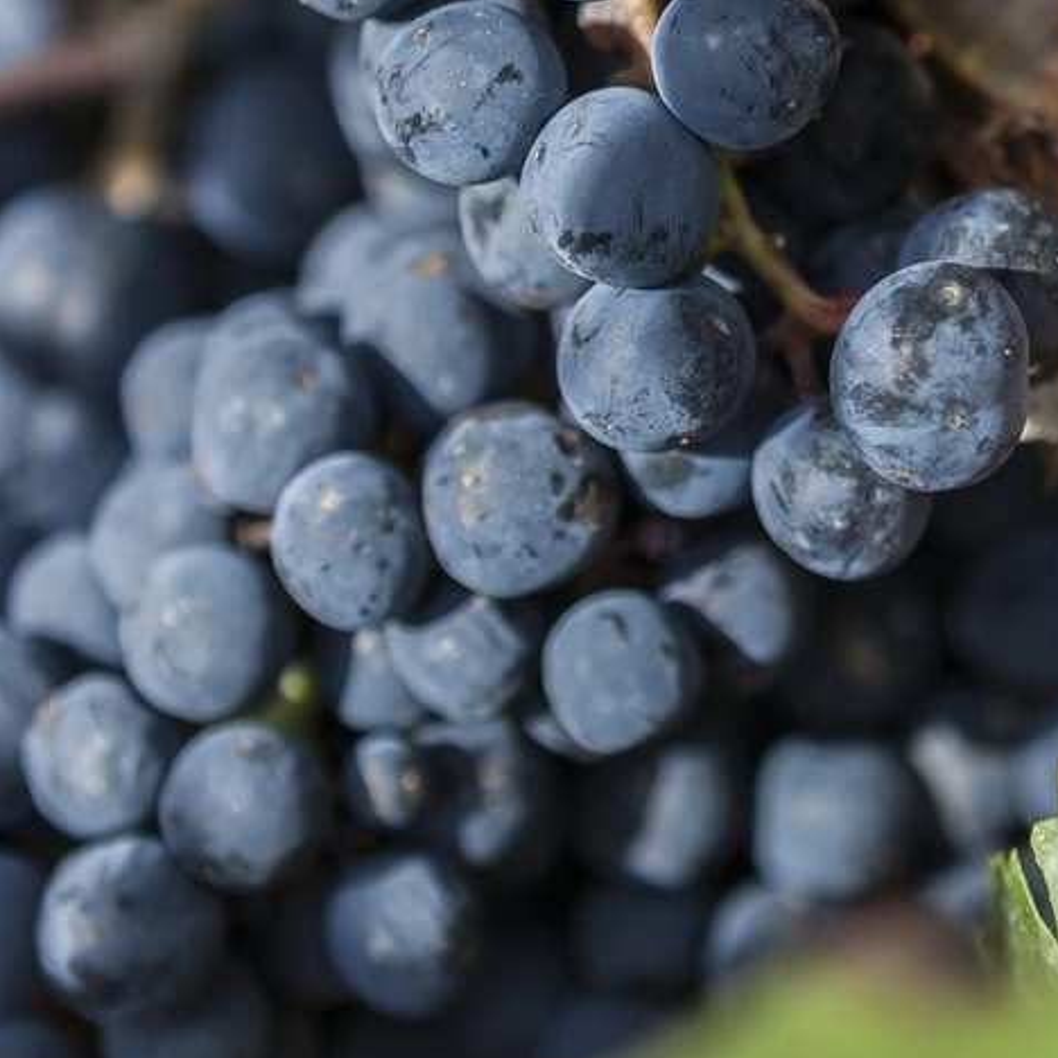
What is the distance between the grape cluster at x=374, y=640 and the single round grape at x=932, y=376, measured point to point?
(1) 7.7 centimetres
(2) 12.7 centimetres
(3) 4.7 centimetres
3

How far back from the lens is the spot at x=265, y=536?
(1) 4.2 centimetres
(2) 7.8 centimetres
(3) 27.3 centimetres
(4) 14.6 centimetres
3

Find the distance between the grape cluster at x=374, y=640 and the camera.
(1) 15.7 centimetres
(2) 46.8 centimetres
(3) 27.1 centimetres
3

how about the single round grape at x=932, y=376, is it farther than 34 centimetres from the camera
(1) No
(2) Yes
1

